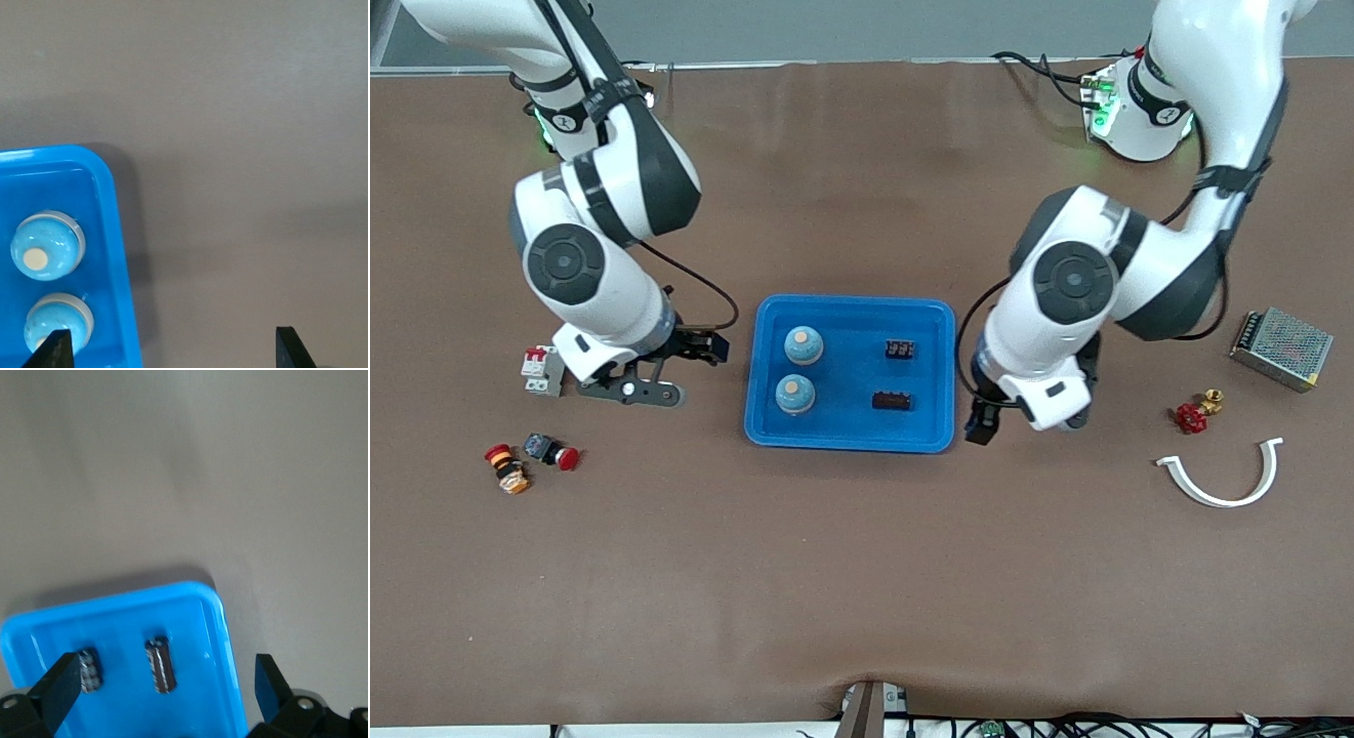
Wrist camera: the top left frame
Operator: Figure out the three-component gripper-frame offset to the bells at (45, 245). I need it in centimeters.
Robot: 12 to the left; 1 up; 14 forward
